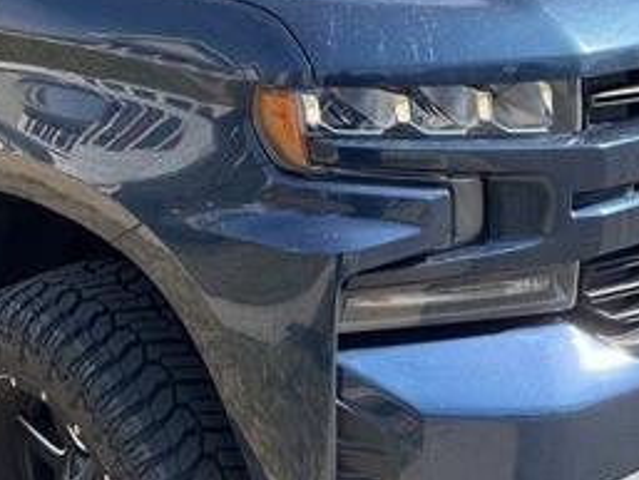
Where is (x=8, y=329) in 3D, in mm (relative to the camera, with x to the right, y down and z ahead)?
(-564, 163, 2233)

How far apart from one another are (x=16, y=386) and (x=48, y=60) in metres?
0.62

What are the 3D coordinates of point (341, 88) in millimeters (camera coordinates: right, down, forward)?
(31, -215, 1766)

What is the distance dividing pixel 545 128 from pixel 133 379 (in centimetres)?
80

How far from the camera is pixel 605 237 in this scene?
6.03 feet

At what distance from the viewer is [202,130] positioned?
1879 millimetres

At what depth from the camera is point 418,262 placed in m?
1.77

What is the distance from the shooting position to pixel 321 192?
1.78m

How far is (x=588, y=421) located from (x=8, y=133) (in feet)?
3.66

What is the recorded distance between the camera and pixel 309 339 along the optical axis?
179 centimetres

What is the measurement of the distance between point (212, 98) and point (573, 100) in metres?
0.52

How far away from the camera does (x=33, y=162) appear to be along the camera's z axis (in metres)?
2.17

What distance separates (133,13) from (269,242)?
0.48 m

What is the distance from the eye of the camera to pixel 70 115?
2.11m

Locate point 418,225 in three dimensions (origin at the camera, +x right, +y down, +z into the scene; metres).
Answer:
(0.14, -0.02, 1.75)

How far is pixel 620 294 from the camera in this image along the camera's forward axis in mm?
1930

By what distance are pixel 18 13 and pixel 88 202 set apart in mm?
395

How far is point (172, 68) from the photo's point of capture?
6.27 feet
